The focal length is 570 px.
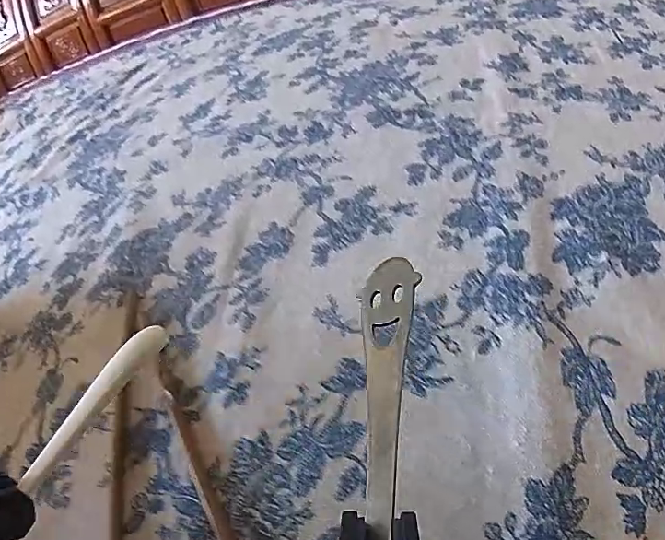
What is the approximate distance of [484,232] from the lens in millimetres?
235

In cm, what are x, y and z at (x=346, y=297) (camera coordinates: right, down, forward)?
(0.6, 1.1, 22.8)

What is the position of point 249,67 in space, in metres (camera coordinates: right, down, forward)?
(-0.075, -0.182, 0.480)

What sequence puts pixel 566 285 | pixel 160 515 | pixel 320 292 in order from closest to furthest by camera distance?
pixel 160 515
pixel 566 285
pixel 320 292

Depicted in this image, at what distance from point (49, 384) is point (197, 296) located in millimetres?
85

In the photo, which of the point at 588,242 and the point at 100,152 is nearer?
the point at 588,242

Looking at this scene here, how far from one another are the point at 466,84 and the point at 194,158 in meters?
0.180

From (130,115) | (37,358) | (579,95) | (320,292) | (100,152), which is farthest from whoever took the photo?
(130,115)

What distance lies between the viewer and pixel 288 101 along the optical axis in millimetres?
392

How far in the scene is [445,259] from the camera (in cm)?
23.0

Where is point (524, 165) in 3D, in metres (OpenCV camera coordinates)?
(0.092, -0.054, 0.265)

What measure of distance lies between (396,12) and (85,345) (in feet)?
1.342

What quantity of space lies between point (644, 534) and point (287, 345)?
14.4 cm

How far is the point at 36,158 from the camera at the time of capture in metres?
0.504

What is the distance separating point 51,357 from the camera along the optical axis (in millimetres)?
261

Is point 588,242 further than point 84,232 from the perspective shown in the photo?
No

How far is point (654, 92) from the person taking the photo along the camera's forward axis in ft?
0.974

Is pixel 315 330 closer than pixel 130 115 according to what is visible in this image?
Yes

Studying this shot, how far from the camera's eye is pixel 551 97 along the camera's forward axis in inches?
12.31

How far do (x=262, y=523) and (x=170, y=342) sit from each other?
0.102 meters

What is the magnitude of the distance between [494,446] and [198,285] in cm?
15.8

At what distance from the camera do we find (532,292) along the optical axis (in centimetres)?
20.2

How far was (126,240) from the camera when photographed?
315mm
